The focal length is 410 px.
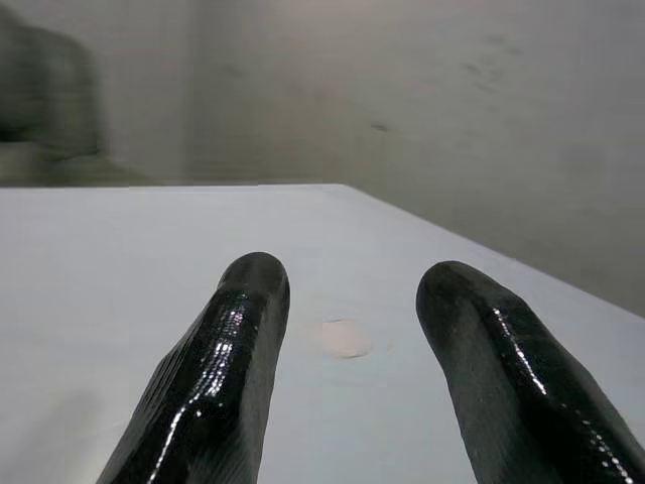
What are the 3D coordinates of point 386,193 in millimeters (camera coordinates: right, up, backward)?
(145, 118, -1008)

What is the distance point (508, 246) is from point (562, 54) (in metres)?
0.387

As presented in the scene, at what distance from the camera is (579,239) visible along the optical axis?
821 millimetres

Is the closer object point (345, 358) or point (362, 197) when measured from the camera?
point (345, 358)

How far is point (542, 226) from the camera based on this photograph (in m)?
0.832

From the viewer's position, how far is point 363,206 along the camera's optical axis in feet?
2.672

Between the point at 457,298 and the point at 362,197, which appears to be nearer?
the point at 457,298

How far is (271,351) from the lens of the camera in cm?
7.8

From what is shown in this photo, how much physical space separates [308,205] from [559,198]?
505 millimetres

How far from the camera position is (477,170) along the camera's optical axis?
861 millimetres

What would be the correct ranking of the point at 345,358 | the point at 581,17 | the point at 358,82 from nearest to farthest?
1. the point at 345,358
2. the point at 581,17
3. the point at 358,82

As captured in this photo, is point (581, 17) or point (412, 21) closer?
point (581, 17)

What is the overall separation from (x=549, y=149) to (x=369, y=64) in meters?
0.456

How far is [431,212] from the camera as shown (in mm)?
935

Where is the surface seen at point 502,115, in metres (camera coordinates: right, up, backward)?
(0.355, 0.255, -0.824)

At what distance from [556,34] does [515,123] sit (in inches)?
7.02

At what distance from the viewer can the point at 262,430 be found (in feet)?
0.240

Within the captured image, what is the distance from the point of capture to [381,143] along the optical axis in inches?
39.16

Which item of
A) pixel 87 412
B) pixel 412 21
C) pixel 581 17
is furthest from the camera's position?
pixel 412 21

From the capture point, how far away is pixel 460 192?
2.911 feet

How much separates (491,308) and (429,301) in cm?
2.4

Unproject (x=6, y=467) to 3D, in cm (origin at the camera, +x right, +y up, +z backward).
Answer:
(-15.1, -10.6, -19.0)

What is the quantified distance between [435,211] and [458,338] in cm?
87.7
